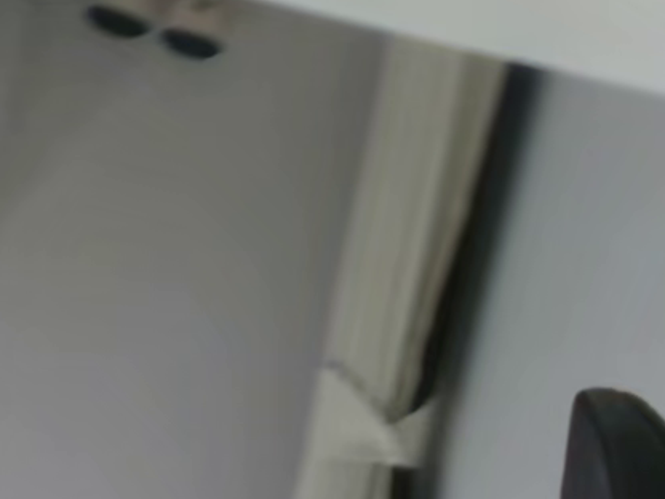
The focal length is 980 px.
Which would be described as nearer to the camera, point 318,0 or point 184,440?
point 318,0

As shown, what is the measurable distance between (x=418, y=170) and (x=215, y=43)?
1.154 feet

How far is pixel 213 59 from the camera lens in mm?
1327

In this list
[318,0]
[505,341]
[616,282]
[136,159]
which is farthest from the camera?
[136,159]

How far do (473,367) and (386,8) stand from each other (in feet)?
2.056

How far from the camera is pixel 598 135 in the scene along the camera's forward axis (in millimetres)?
907

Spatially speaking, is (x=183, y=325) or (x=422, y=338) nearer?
(x=422, y=338)

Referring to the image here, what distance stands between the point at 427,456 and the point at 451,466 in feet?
0.286

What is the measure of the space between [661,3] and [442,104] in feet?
2.299

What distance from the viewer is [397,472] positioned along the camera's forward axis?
1.154 metres

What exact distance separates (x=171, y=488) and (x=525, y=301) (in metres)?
0.614

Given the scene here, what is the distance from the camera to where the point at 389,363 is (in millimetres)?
1140

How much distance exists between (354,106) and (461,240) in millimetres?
312

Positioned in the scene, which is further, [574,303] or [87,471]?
[87,471]

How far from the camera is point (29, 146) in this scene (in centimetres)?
130.4

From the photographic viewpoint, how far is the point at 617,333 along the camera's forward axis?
2.542 feet

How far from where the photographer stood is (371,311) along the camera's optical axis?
1.174m

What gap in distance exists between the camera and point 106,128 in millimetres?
1315

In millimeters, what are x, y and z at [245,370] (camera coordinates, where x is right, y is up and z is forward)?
(-121, -168, 1356)

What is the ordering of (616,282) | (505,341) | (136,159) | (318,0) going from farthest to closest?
(136,159) > (505,341) > (616,282) > (318,0)

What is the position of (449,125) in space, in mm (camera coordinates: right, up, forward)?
(134, 142, 1120)

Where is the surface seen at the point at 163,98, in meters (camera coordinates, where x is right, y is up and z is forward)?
(-0.229, 0.206, 1.322)

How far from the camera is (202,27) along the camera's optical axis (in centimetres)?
124.4
